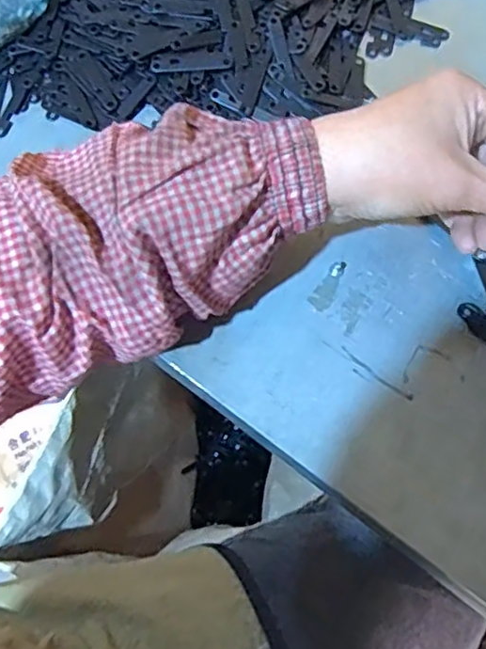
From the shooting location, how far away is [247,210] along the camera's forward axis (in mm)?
264

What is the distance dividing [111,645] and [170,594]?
0.162ft

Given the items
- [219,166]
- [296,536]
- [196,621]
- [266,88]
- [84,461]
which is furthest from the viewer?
[84,461]

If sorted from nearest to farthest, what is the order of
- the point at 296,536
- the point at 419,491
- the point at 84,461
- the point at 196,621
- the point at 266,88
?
the point at 419,491 → the point at 266,88 → the point at 196,621 → the point at 296,536 → the point at 84,461

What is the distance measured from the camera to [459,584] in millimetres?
298

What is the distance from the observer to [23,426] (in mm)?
1070

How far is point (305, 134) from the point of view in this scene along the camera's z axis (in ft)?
0.881

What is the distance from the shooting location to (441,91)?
265 millimetres

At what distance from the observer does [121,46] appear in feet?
1.248

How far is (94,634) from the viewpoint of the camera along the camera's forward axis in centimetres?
47.1

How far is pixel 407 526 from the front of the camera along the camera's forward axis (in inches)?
12.01

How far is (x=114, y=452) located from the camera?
74.3cm

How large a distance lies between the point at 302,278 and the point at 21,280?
15.1cm

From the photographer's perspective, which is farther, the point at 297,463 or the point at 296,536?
the point at 296,536

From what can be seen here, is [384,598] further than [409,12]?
Yes

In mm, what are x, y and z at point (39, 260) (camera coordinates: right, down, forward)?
(-89, -29, 269)

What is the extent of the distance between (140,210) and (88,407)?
17.43 inches

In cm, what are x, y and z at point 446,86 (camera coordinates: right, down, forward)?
(9.2, -10.8, 26.6)

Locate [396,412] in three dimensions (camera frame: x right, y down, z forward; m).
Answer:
(0.077, 0.042, 0.322)

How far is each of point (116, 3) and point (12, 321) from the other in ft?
0.811

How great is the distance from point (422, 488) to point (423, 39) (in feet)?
0.941

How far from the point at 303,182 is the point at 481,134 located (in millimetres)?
91

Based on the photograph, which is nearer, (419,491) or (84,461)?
(419,491)
